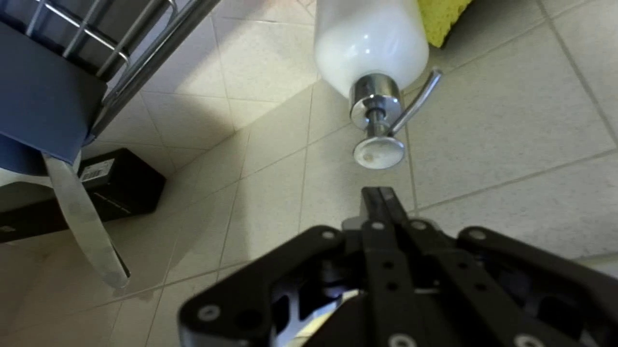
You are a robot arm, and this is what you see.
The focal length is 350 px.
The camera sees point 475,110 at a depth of 24.3 cm.
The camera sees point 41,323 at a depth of 69.2 cm.
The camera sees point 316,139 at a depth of 36.1 cm.
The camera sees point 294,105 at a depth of 42.1 cm.
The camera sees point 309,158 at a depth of 35.3 cm.
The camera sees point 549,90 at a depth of 21.3 cm.
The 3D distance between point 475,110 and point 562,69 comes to 5.2 cm.
